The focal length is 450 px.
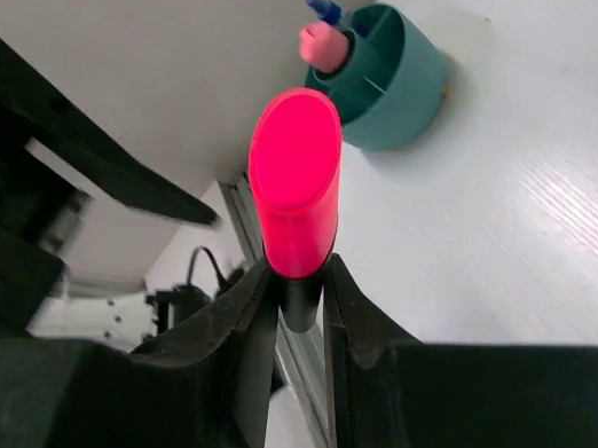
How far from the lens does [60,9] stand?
547mm

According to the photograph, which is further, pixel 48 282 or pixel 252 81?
pixel 252 81

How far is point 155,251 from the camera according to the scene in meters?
0.883

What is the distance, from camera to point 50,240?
0.746 ft

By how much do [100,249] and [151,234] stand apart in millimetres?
92

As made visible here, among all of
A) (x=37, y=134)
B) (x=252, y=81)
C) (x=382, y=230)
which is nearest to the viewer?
(x=37, y=134)

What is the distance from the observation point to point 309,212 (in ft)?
0.251

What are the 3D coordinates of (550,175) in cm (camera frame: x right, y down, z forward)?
(22.2, -4.2, 38.5)

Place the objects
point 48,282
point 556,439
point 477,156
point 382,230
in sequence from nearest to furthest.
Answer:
point 556,439 < point 48,282 < point 477,156 < point 382,230

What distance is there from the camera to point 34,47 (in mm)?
564

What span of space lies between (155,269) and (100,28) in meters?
0.468

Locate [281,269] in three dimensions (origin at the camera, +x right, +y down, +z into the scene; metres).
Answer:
(-0.004, 0.011, 0.113)

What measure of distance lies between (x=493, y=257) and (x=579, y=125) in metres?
0.137

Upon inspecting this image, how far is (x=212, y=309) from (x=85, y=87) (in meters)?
0.627

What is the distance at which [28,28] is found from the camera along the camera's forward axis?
54.7cm

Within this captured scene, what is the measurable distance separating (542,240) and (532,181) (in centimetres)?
5.5

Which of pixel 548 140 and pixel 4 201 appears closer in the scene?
pixel 4 201

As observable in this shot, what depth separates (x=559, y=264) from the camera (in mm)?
363

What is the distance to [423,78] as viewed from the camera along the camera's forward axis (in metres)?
0.444

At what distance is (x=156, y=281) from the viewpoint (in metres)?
0.879

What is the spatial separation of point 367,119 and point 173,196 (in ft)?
0.969

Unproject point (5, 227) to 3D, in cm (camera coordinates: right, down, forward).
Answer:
(-13.4, 0.1, 20.9)
